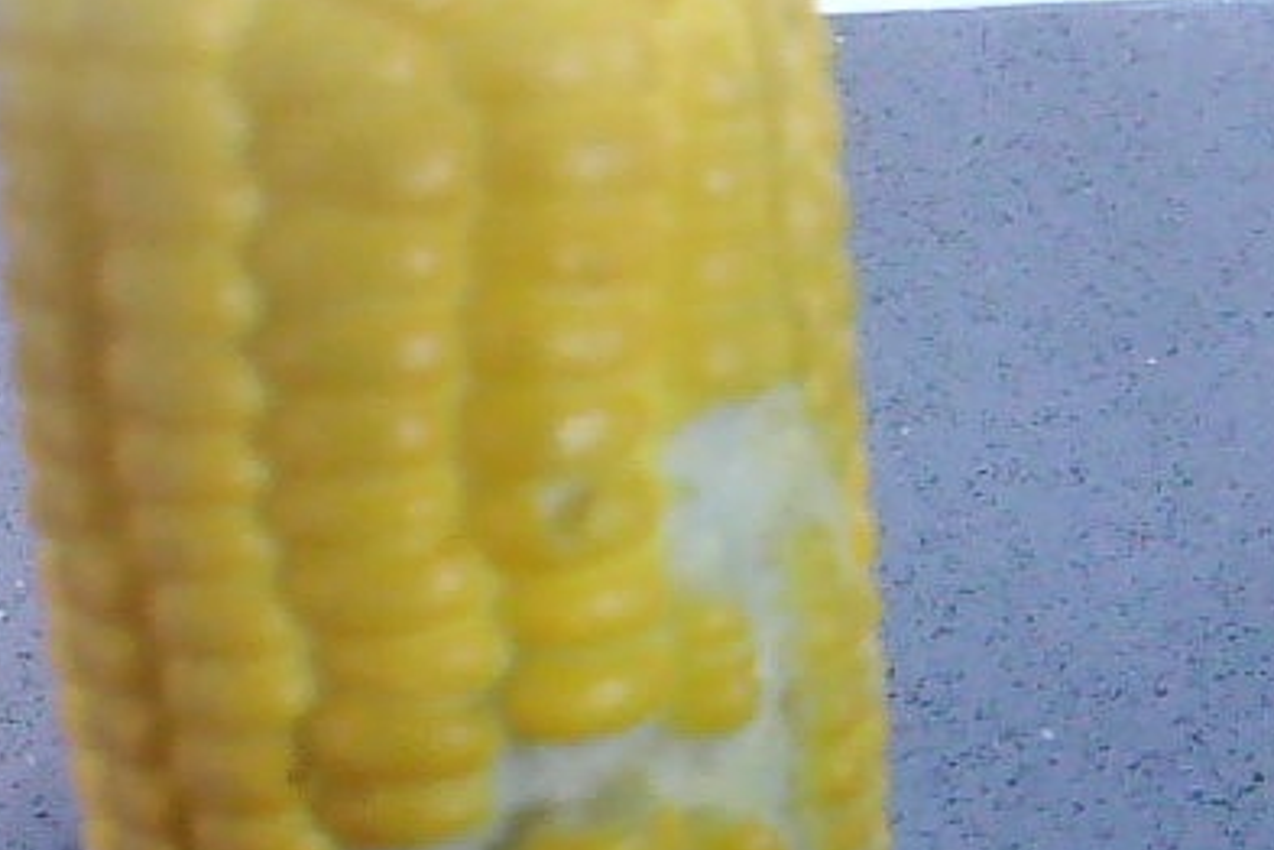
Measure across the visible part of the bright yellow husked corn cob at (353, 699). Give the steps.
Real size: about 4.5 cm
Endpoints: (65, 726), (879, 651)
Size in pixels = sqrt((879 - 65)^2 + (726 - 651)^2) = 817 px
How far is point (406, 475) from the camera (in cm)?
7.4
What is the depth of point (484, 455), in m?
0.07
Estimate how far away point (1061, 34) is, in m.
0.54
